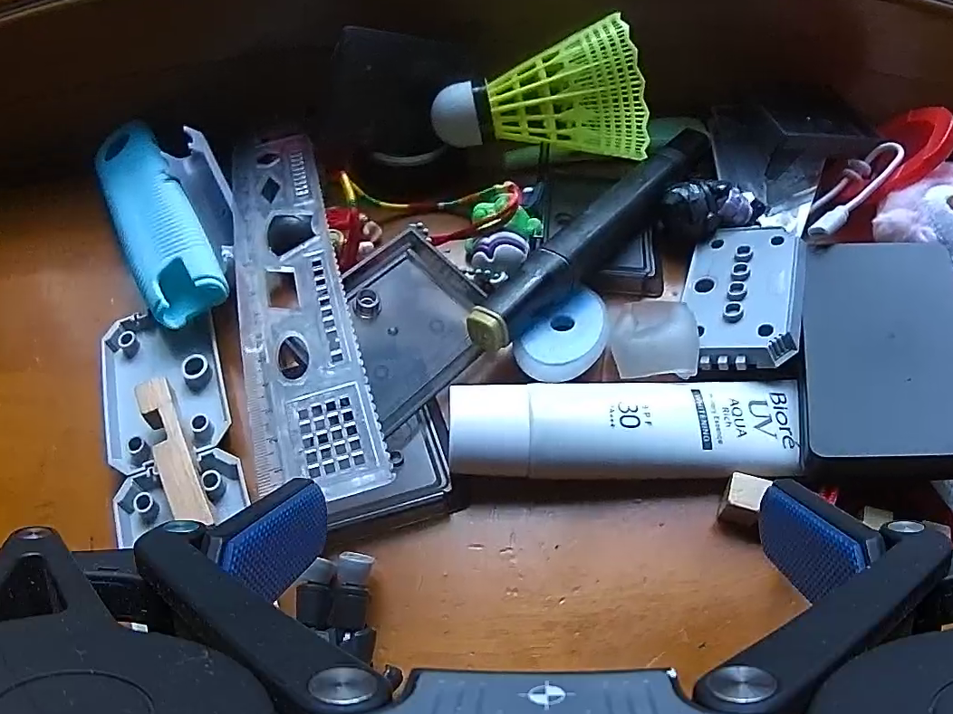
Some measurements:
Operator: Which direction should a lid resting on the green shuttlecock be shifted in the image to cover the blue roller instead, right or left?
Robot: left
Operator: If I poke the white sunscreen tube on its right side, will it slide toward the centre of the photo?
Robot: yes
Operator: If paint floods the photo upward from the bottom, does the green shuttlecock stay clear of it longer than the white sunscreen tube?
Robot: yes
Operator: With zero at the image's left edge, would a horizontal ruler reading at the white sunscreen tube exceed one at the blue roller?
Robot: yes
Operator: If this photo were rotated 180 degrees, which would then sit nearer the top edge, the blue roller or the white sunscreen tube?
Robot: the white sunscreen tube
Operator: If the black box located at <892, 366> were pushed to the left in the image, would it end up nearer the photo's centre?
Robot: yes
